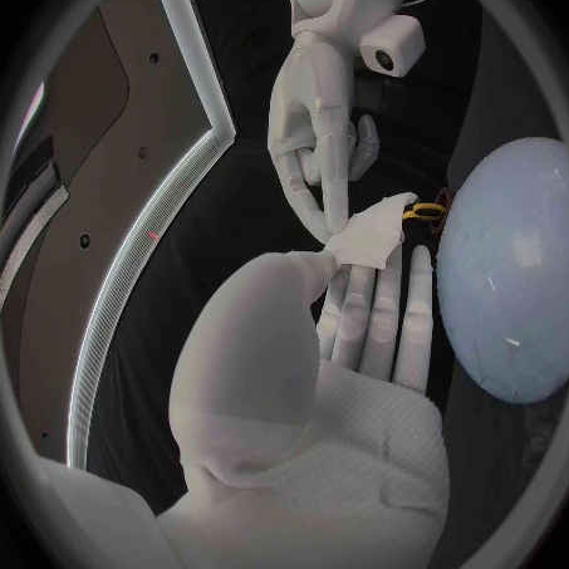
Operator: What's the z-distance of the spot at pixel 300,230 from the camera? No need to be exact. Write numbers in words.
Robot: Eight hundred eleven millimetres
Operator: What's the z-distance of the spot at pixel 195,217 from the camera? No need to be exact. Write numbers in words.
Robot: One thousand seventy-eight millimetres
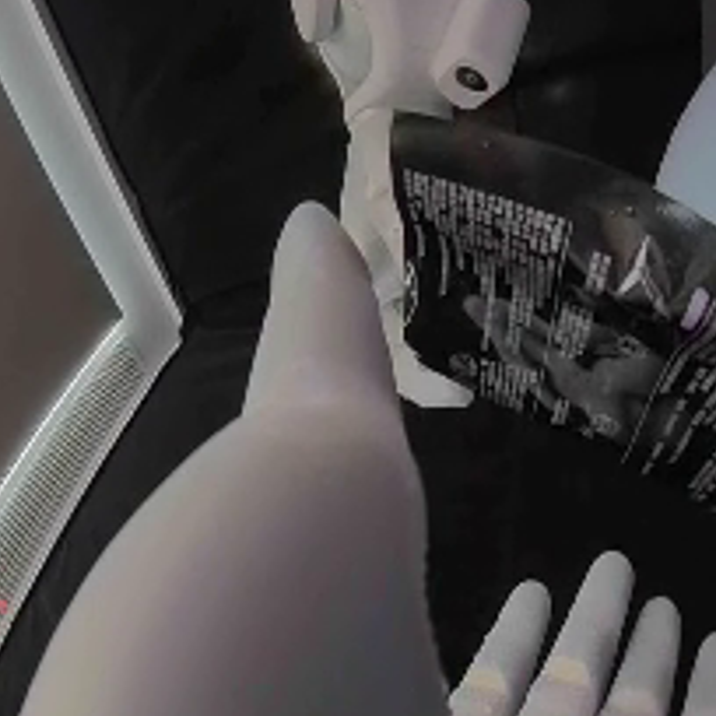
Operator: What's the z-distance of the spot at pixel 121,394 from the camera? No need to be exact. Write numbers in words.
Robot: One thousand four hundred ninety-six millimetres
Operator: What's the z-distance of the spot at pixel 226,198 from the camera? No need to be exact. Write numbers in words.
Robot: One thousand four hundred seventy-five millimetres
